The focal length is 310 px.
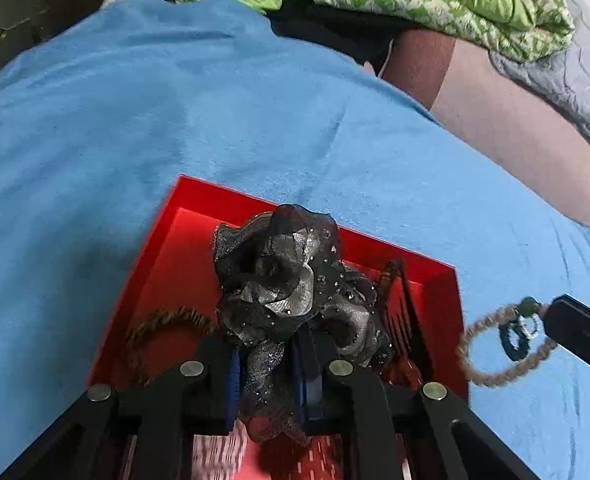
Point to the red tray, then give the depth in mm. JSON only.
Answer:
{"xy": [165, 245], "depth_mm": 194}

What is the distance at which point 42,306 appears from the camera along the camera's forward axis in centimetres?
14.2

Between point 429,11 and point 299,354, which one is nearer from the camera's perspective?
point 299,354

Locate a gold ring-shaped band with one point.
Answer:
[163, 320]

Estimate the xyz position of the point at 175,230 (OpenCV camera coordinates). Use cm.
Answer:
(-8.4, -0.7, 20.4)

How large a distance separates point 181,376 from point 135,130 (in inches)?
9.74

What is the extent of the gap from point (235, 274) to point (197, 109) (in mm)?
249

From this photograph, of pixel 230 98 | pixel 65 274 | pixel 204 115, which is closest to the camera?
pixel 65 274

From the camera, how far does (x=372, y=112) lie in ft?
1.332

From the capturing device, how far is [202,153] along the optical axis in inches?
9.88

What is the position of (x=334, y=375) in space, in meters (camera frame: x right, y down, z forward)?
(0.011, 0.036, 0.074)

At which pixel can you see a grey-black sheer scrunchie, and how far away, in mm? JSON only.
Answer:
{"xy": [283, 286], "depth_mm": 91}

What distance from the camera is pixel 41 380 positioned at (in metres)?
0.119

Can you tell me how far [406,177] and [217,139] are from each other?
218 millimetres

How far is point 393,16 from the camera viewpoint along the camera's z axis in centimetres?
42.8

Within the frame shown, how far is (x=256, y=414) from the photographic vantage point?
0.089 metres

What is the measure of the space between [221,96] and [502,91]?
519 millimetres

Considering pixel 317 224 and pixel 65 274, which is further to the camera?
pixel 65 274

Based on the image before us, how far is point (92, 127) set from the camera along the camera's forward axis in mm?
229

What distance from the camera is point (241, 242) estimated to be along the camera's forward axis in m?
0.102

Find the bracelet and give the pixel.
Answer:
(492, 345)
